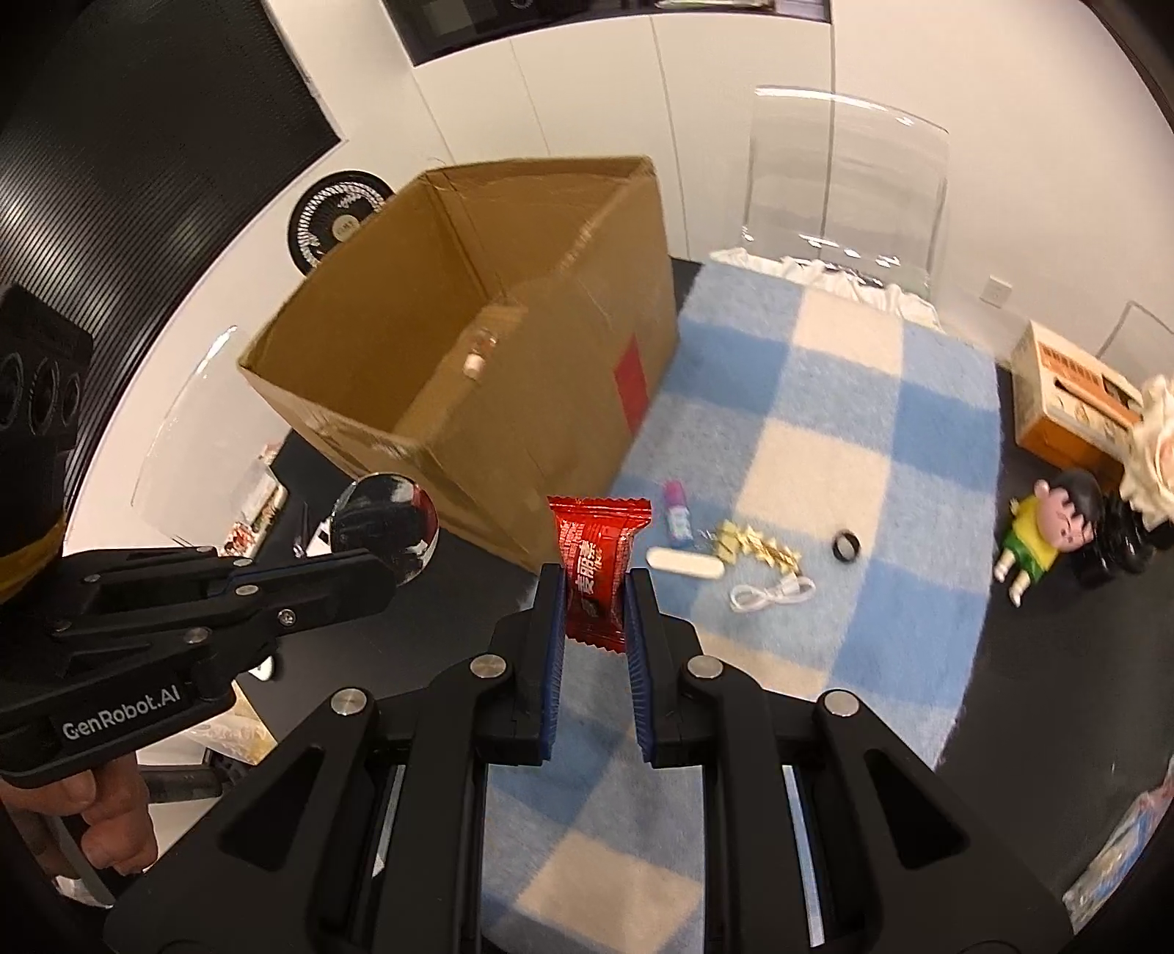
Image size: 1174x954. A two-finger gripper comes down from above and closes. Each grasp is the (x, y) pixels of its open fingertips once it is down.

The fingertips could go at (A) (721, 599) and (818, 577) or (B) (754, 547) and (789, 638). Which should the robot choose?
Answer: A

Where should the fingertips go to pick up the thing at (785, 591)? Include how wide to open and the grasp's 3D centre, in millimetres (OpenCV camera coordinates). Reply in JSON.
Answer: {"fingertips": [[723, 605], [818, 579]], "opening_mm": 84, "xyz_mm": [148, 103, 335]}

